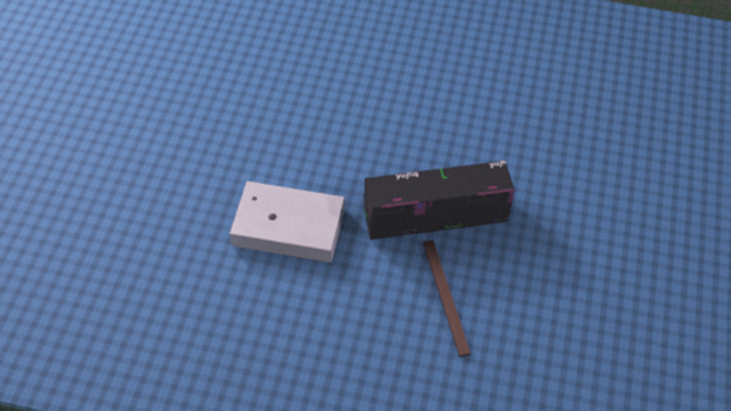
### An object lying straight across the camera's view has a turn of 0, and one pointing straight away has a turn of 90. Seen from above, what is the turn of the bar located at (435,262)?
Around 77 deg.

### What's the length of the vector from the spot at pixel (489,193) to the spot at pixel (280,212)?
Around 16 cm.

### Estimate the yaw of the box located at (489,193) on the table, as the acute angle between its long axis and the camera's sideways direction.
Around 10 deg.

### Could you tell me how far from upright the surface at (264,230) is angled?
Around 90 deg.

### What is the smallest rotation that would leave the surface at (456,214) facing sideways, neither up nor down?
Around 0 deg.

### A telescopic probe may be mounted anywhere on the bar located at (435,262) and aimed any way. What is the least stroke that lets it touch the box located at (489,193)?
Around 1 cm.

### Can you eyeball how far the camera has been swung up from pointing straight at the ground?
Around 36 deg.

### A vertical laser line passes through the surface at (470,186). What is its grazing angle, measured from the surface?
Around 90 deg.

